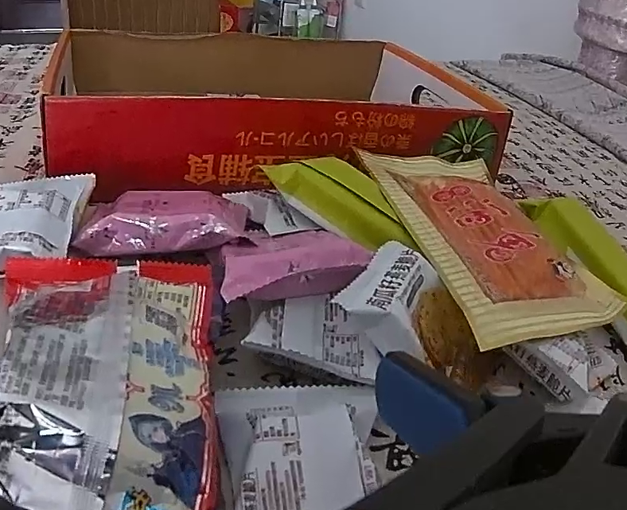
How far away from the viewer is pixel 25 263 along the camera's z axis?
24.0 centimetres

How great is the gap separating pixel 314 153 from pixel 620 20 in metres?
0.704

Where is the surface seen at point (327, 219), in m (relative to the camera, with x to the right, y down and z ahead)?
(0.007, -0.018, 0.312)

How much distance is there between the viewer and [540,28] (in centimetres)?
117.4

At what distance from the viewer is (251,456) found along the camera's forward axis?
18.7cm

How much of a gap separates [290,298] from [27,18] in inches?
189.39

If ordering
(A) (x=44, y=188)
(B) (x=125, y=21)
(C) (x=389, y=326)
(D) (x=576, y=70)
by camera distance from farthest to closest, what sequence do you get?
(B) (x=125, y=21)
(D) (x=576, y=70)
(A) (x=44, y=188)
(C) (x=389, y=326)

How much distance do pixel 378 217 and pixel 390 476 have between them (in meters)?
0.136

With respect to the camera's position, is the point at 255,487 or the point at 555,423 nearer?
the point at 555,423

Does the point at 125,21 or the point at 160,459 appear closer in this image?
the point at 160,459

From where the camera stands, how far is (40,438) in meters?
0.144

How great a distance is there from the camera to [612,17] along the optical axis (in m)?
0.794

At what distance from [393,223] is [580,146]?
43.3 centimetres

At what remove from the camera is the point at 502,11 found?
1.289 meters

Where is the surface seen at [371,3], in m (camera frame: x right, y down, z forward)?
(0.230, -0.858, 1.936)

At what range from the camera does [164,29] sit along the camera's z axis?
1.249 meters

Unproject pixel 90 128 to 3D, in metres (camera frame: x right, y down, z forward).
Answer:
(-0.127, -0.073, 0.320)

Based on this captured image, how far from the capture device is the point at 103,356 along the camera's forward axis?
0.583ft

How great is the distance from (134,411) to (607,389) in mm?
224

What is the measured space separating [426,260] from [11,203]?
199 mm

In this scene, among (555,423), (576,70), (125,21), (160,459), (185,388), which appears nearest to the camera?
(555,423)

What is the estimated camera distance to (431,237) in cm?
28.9
